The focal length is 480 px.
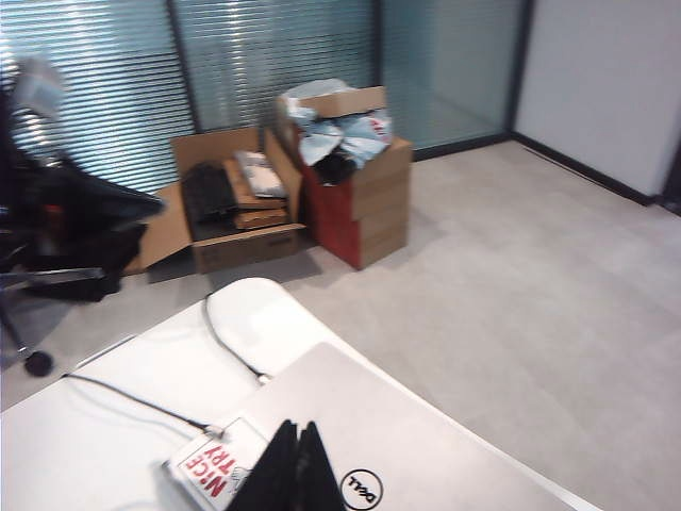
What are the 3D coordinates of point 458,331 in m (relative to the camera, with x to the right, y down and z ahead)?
(0.368, 0.257, 1.599)

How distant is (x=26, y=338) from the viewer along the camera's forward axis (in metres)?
1.60

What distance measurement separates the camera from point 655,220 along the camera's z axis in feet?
7.04

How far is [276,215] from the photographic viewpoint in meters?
1.90

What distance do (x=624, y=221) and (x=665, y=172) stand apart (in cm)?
29.6

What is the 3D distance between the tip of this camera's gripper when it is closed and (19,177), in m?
0.33

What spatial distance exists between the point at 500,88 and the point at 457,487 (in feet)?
8.90

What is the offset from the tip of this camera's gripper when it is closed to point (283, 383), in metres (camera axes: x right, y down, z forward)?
(-0.063, 0.110, 0.453)

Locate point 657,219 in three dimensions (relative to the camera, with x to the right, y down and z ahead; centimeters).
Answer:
(137.6, -15.1, 215.5)

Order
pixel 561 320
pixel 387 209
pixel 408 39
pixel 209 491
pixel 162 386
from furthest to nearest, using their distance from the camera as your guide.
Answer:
pixel 408 39 → pixel 387 209 → pixel 561 320 → pixel 162 386 → pixel 209 491

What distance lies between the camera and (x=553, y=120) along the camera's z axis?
2.64 meters

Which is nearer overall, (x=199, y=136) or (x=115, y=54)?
(x=115, y=54)

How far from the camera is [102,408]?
54.8cm

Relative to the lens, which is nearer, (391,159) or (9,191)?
(9,191)

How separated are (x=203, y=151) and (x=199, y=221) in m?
0.48

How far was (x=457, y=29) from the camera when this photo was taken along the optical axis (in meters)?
2.47

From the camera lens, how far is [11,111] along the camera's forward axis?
0.30 metres

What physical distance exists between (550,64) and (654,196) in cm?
87.0

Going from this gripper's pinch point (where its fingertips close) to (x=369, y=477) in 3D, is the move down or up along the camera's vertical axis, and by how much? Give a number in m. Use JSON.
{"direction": "down", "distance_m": 0.173}

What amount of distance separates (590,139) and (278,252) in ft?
5.55

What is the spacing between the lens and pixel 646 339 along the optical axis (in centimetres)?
155.8

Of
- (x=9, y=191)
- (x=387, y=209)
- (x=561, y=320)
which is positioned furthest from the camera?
(x=387, y=209)

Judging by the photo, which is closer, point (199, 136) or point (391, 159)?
point (391, 159)

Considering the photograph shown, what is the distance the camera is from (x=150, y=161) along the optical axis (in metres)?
2.20

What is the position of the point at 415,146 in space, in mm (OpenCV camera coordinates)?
(389, -607, 2733)

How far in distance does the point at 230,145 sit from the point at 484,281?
1303 mm

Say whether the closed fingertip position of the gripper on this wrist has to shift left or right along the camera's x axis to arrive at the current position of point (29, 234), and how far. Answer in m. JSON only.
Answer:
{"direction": "left", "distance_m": 0.207}
